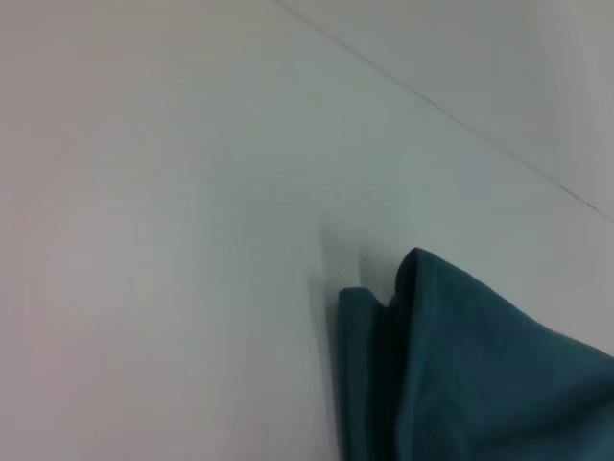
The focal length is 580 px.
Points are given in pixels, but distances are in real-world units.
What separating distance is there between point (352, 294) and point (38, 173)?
0.412ft

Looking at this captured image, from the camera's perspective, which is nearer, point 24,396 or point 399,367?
point 24,396

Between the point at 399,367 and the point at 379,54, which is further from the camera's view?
the point at 379,54

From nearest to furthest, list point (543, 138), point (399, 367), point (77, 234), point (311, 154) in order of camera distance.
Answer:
point (77, 234) → point (399, 367) → point (311, 154) → point (543, 138)

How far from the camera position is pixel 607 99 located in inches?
23.82

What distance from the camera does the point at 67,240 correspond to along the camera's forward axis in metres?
0.186

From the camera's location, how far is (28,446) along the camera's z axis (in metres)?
0.154

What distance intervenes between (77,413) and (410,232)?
0.601 ft

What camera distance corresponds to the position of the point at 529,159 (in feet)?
1.385

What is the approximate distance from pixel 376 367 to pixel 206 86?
5.51 inches

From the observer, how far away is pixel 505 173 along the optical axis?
390 millimetres

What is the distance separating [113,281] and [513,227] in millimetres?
259

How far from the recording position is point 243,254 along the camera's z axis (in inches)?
8.88

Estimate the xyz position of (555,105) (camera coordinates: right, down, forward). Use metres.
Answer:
(0.218, -0.111, 0.506)

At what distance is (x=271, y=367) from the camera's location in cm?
20.9

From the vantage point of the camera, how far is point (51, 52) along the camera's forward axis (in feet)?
0.710

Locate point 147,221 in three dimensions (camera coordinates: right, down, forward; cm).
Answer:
(-5.4, -0.5, 20.7)

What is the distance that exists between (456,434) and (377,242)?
3.57 inches

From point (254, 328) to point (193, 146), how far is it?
0.258 feet

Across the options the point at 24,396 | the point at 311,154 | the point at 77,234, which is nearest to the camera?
the point at 24,396

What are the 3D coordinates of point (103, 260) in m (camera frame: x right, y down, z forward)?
(-0.064, 0.008, 0.190)

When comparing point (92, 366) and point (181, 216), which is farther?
point (181, 216)

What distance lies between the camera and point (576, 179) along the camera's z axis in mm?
457
